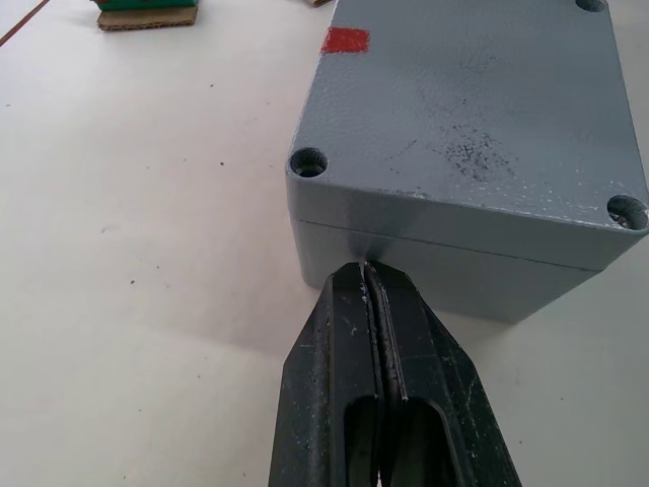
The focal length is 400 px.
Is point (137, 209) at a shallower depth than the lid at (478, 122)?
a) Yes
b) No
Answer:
b
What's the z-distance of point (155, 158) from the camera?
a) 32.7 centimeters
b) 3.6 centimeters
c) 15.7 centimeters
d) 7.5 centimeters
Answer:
c
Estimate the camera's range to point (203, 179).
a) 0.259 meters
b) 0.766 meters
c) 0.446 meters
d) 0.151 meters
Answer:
d
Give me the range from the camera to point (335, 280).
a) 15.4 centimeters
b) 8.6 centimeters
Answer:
b
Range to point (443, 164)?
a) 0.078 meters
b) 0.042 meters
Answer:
a
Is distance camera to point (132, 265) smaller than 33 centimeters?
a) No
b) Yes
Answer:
b
